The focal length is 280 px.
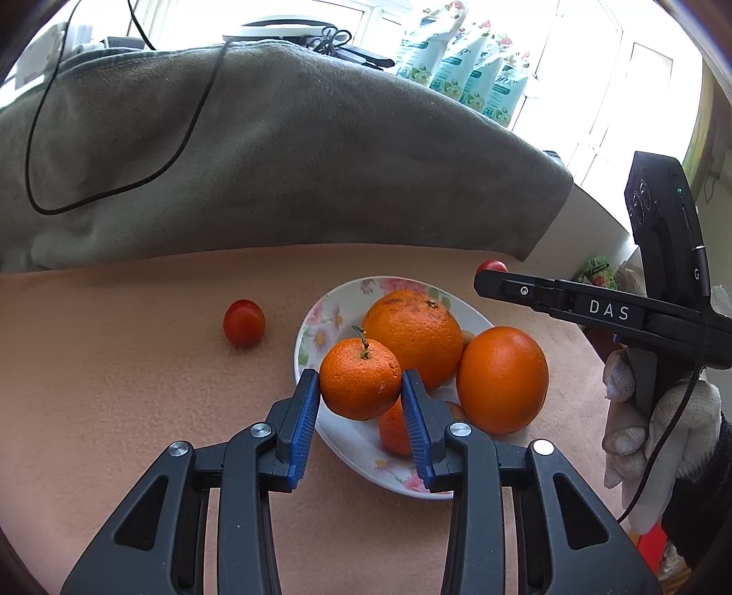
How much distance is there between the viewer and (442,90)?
349 millimetres

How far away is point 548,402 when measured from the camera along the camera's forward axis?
219 mm

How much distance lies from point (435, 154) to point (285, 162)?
0.141 m

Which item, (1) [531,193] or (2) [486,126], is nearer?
(2) [486,126]

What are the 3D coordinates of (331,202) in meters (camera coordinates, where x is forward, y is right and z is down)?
(0.231, -0.026, -0.088)

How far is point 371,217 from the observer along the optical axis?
0.878 feet

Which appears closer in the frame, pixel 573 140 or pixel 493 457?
pixel 493 457

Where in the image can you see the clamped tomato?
(492,265)

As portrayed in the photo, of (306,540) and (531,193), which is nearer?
(306,540)

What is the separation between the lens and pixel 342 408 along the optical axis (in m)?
0.107

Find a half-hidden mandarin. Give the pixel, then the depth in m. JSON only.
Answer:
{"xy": [393, 430], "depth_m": 0.141}

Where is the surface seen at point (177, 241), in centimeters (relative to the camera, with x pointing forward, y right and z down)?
(19.1, -15.0, -5.1)

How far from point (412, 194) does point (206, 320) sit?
0.722ft

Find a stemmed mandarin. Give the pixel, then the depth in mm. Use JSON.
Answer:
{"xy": [359, 378], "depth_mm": 105}

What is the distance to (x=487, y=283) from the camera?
167 mm

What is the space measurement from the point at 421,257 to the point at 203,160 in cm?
24.6

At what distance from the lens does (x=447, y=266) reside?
1.063 ft

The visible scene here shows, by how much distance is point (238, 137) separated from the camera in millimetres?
161

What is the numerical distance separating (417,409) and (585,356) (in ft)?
1.172

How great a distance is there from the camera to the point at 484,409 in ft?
0.483

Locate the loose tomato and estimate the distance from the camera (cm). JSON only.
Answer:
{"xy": [244, 322], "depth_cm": 17.3}
